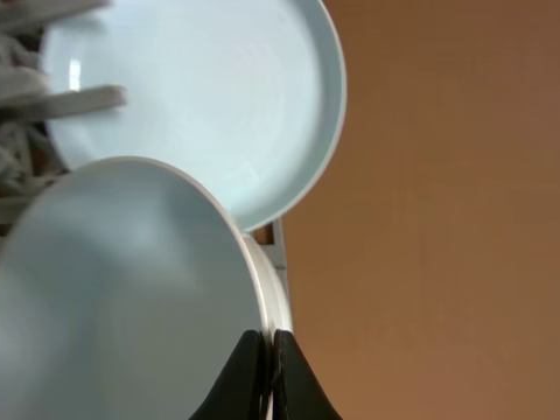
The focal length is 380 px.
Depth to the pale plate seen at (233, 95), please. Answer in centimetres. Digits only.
25.1
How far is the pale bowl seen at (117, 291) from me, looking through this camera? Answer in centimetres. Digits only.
14.9
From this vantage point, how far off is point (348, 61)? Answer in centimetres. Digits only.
42.3
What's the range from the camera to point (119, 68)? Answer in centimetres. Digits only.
24.1
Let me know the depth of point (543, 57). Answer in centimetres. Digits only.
37.9
